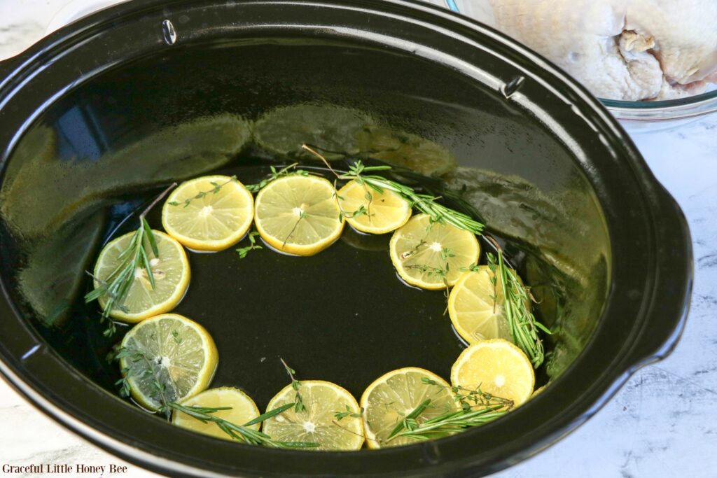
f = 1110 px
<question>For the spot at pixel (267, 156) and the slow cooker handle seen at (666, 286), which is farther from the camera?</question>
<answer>the spot at pixel (267, 156)</answer>
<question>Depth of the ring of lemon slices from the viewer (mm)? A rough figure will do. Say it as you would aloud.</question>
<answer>six hundred eighty-nine millimetres</answer>
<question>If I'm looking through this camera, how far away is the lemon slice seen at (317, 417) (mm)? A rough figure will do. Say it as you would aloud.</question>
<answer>six hundred twenty-four millimetres</answer>
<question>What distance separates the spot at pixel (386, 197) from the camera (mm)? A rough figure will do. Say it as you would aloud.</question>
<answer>six hundred ninety-eight millimetres</answer>
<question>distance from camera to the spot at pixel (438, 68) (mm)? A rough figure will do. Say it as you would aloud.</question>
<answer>six hundred thirty-four millimetres</answer>
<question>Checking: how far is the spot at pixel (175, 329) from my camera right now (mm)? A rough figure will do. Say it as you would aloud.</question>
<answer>six hundred forty-eight millimetres</answer>
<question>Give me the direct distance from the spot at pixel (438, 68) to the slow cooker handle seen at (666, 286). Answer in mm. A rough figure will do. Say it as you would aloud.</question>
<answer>one hundred eighty millimetres</answer>
